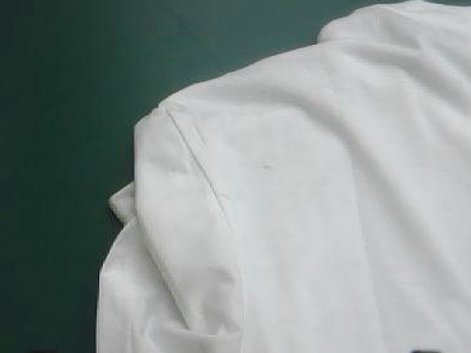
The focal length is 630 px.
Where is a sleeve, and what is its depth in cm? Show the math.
Location: (171, 298)
Endpoints: (101, 281), (241, 290)
Size in the image = sqrt((241 - 101)**2 + (290 - 281)**2) = 140 px
Actual size ~ 8.2 cm
Distance from the camera = focal length * actual size / size in the image = 630 * 8.2 / 140 = 36.9 cm
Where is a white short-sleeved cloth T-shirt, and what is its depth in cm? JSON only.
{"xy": [420, 179], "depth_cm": 39.9}
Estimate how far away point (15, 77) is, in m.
0.417
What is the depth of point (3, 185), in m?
0.396
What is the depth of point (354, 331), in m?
0.373
